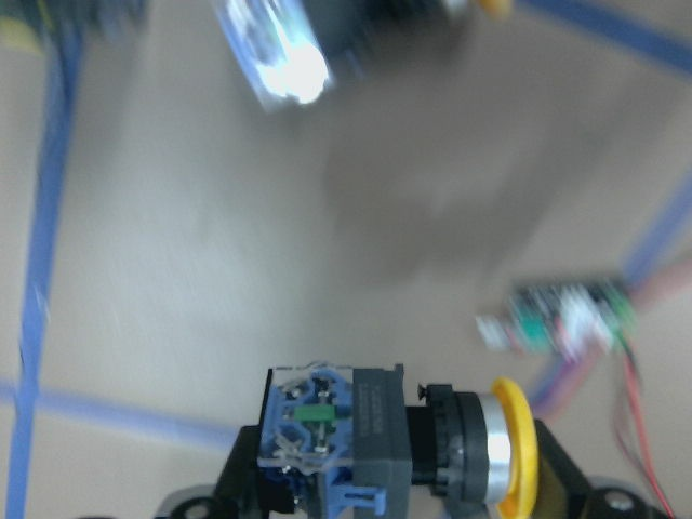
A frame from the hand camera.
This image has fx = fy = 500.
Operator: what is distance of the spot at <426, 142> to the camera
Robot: I'd say 19.3 cm.
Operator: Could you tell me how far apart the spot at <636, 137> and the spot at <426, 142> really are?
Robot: About 8.3 cm.
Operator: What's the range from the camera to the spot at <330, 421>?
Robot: The spot at <330, 421> sits about 14.0 cm away.
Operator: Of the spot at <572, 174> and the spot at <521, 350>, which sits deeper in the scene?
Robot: The spot at <521, 350>, by depth.
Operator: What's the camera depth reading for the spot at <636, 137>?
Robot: 19.6 cm or so.
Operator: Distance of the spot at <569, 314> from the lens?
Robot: Estimated at 22.5 cm.
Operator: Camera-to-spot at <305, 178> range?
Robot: Close to 19.8 cm.
